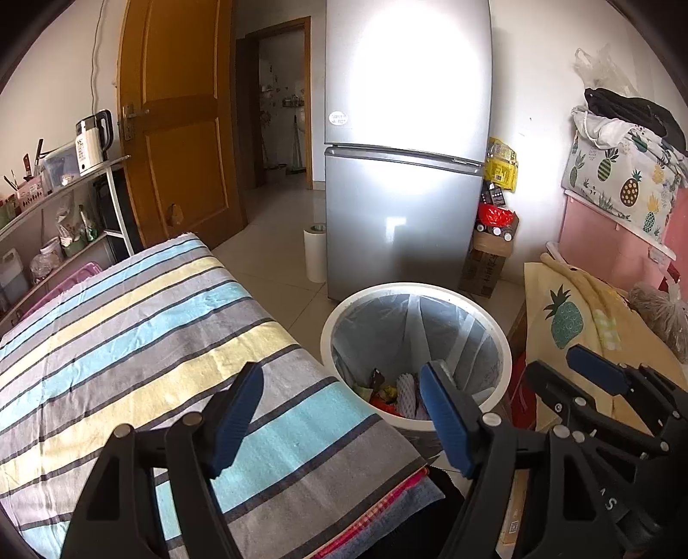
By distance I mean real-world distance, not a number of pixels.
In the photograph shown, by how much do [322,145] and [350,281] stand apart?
1959mm

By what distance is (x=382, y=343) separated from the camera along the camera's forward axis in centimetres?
42.9

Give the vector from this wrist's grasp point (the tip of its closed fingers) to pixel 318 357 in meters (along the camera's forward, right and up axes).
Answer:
(0.742, -0.072, -0.172)

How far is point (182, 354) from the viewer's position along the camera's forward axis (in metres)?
0.231

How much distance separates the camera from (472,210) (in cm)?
65.6

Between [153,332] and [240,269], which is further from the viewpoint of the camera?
[240,269]

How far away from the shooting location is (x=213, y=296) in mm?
306

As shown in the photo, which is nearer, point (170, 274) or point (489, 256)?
point (170, 274)

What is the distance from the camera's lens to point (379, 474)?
148 mm

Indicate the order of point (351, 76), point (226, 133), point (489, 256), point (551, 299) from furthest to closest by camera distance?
point (226, 133)
point (489, 256)
point (351, 76)
point (551, 299)

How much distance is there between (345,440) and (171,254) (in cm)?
43.3

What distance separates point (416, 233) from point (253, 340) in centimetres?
64.9

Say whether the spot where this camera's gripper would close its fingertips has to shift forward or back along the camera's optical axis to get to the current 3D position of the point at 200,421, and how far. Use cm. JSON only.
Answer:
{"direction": "back", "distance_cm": 6.3}

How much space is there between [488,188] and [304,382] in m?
1.101

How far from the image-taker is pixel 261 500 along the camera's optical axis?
13.0 centimetres

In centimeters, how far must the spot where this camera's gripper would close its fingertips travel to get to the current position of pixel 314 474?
9.0

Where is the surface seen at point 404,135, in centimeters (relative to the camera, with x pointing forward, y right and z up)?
(61.3, 17.7, 43.9)

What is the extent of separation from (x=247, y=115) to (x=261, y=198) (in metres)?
1.063

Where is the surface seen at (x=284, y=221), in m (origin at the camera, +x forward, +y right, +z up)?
(1.869, -0.409, 0.549)

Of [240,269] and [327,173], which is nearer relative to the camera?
[327,173]

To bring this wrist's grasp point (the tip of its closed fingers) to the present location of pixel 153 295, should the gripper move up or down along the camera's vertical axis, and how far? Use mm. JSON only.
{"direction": "up", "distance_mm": 35}

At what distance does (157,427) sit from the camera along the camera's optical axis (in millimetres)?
163

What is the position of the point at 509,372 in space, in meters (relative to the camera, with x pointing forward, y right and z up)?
(0.256, 0.199, -0.090)

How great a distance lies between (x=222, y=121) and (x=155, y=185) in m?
0.598

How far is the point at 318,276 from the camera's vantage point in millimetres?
1210

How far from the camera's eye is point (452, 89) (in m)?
0.481

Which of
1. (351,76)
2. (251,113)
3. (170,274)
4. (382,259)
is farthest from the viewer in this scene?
(251,113)
